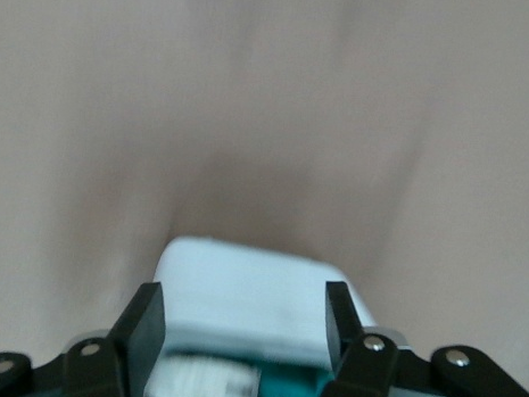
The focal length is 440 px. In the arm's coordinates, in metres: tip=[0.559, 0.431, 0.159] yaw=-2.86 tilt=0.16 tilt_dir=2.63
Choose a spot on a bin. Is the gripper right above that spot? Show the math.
Bin: at (247, 292)
Going straight down, the gripper lands at: (230, 176)
Error right in the image ≈ 0.006 m
Error up in the image ≈ -0.052 m
Image right, in the arm's axes = (cos(yaw), sin(yaw)) = (cos(-2.86), sin(-2.86)) = (-0.961, -0.278)
Image up, in the arm's axes = (-sin(yaw), cos(yaw)) = (0.278, -0.961)
Move = error right × image right + error up × image up = 0.006 × (-0.961, -0.278) + (-0.052) × (0.278, -0.961) = (-0.020, 0.048) m
New position = tip + move = (0.559, 0.431) + (-0.020, 0.048) = (0.539, 0.479) m
Distance to move = √((-0.020)² + 0.048²) = 0.052 m
Lined up (within 0.02 m)? 0.052 ≥ 0.02, so no
